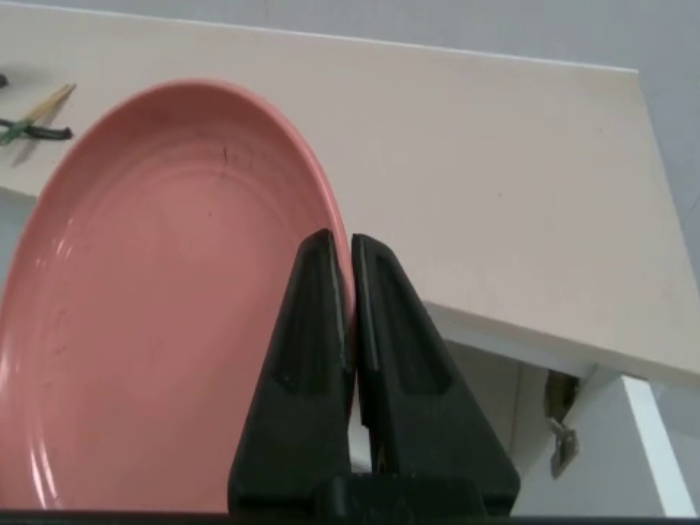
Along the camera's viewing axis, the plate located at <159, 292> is 16 cm out.
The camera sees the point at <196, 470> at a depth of 14 cm.
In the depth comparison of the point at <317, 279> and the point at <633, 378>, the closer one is the point at <317, 279>.
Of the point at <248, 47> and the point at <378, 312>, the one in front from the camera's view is the point at <378, 312>.
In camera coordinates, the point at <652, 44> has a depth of 74 cm.
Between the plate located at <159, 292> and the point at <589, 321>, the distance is 33 cm.
